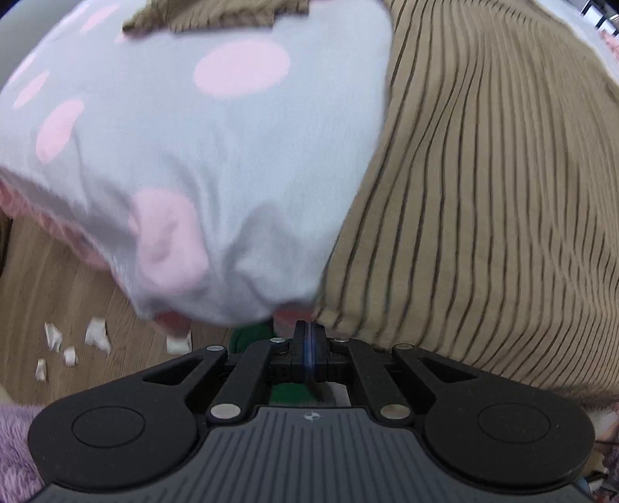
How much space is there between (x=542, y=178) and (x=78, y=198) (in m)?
0.349

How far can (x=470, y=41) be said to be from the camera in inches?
7.51

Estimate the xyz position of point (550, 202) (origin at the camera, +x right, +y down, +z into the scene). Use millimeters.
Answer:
(176, -37, 152)

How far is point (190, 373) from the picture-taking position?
0.072m

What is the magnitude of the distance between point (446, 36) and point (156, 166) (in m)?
0.268

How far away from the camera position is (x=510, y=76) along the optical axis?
0.191 metres

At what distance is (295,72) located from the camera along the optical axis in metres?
0.172

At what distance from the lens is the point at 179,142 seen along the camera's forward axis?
0.156 m

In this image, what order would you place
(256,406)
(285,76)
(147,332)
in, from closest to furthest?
(256,406), (285,76), (147,332)

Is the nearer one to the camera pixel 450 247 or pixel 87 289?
pixel 450 247

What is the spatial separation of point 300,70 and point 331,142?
68mm

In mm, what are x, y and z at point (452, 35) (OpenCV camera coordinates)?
(136, -206, 189)

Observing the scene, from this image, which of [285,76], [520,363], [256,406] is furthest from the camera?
[285,76]

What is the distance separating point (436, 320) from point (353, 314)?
46 millimetres

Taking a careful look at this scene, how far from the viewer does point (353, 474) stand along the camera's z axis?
0.040 meters

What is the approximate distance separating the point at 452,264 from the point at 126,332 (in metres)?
0.736

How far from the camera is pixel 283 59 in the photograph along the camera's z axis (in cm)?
17.5

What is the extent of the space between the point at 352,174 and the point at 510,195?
10.8cm

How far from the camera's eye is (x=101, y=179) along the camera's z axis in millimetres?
152

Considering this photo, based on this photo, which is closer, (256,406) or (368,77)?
(256,406)

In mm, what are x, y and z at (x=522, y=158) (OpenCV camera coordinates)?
(158, -70, 162)

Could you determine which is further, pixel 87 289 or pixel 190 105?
pixel 87 289

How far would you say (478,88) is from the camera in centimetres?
17.8
